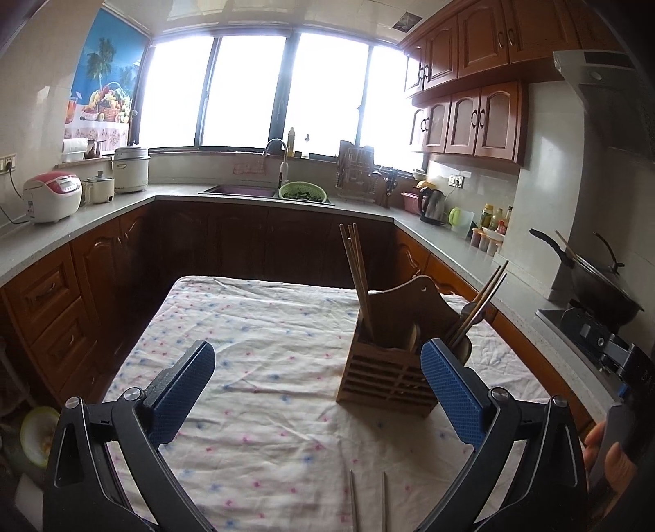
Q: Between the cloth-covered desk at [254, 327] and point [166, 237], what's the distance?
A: approx. 122.2cm
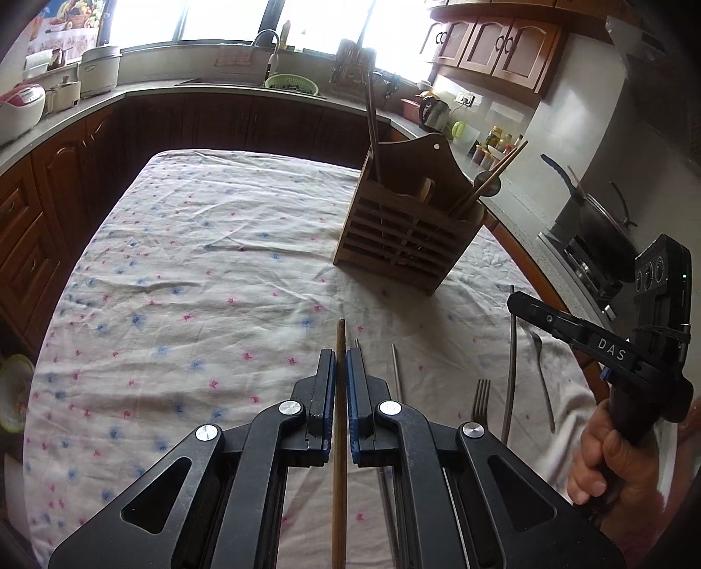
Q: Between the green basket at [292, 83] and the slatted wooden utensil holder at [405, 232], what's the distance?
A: approx. 149.1cm
